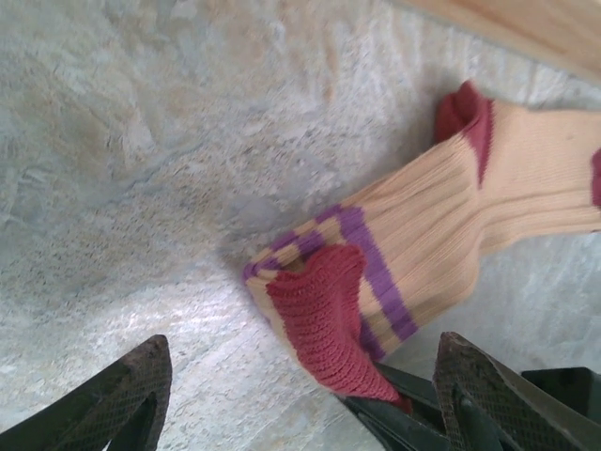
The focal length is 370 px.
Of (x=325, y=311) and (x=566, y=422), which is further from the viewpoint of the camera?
(x=325, y=311)

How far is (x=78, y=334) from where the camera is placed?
0.390 ft

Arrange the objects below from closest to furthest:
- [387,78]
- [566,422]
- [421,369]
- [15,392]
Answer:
[566,422] → [15,392] → [387,78] → [421,369]

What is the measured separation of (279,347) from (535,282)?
0.194 meters

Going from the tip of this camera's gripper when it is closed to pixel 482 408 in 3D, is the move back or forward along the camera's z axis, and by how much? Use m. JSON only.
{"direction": "back", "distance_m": 0.023}

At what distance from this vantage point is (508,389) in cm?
6.4

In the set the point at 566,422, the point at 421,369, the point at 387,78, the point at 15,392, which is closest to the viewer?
the point at 566,422

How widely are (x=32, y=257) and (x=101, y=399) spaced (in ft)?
0.221

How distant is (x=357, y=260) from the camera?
0.450 feet

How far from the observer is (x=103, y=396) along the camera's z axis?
0.064 m

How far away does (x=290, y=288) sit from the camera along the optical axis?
0.121 m

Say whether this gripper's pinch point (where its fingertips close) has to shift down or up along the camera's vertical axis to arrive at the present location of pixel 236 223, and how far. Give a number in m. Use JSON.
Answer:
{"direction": "up", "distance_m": 0.034}

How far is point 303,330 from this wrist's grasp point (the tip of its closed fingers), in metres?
0.028

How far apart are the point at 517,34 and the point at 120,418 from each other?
0.694 ft

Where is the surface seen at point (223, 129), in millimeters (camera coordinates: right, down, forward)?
(-26, -34, 129)

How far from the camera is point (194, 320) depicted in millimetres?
137

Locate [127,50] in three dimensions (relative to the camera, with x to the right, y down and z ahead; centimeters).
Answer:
(-5.2, -5.4, 11.0)

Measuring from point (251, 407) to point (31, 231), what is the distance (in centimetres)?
10.8

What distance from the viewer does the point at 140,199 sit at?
120mm

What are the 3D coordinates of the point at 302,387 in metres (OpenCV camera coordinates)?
(0.002, 0.074, 0.169)

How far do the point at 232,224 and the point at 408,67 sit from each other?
0.343 feet

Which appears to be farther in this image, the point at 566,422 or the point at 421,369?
the point at 421,369

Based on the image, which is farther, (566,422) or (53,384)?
(53,384)

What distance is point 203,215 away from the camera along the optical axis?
131 mm

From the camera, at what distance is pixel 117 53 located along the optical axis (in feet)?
0.359

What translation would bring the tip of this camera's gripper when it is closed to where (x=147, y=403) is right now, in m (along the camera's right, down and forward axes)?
(-0.036, 0.007, -0.013)
